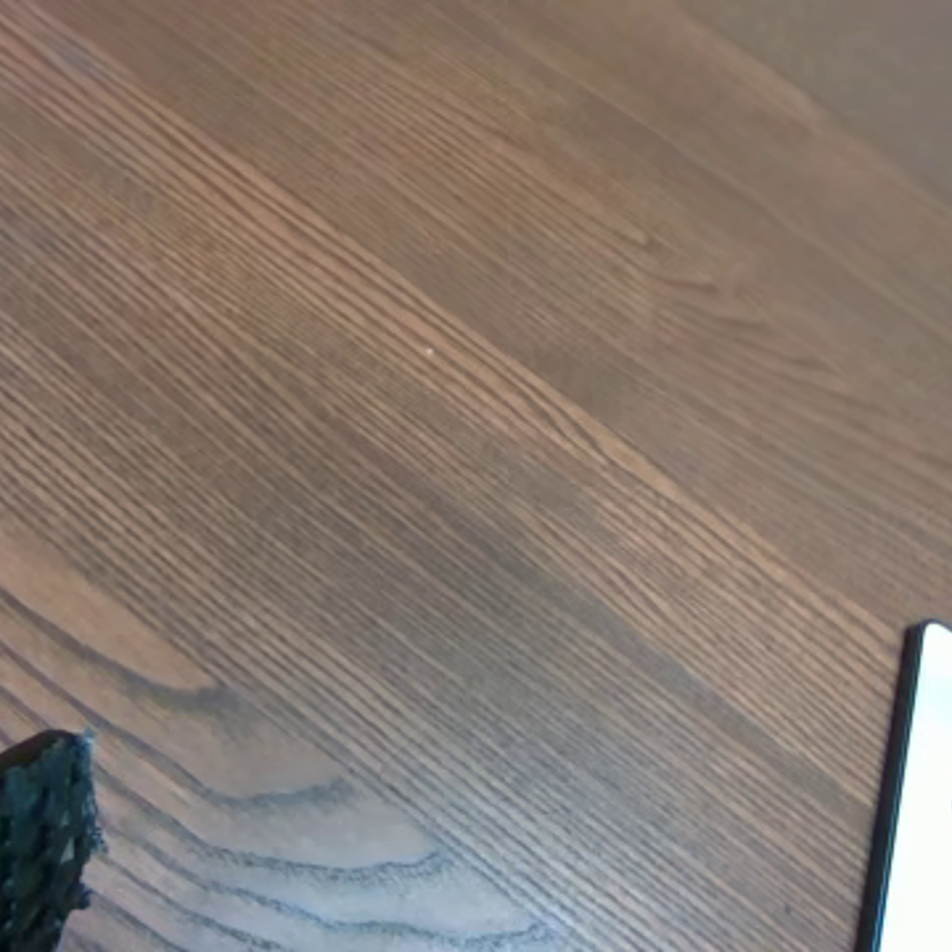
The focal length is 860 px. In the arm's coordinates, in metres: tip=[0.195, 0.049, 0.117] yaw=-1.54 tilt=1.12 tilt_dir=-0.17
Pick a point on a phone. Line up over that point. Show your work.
Phone: at (926, 911)
Where the gripper would land: (276, 936)
Error right in the picture ≈ 0.027 m
Error up in the picture ≈ -0.016 m (measured parallel to the ground, though from here the point appears above the landing spot)
Picture right, in the arm's axes = (cos(yaw), sin(yaw)) = (cos(-1.54), sin(-1.54)) = (0.031, -1.000)
Picture up, in the arm's axes = (-sin(yaw), cos(yaw)) = (1.000, 0.031)
Move = error right × picture right + error up × picture up = 0.027 × (0.031, -1.000) + (-0.016) × (1.000, 0.031) = (-0.015, -0.027) m
Target = tip + move = (0.195, 0.049) + (-0.015, -0.027) = (0.180, 0.022) m
Distance to move = √((-0.015)² + (-0.027)²) = 0.031 m
Lined up to begin with (within 0.02 m)? 0.031 ≥ 0.02, so no
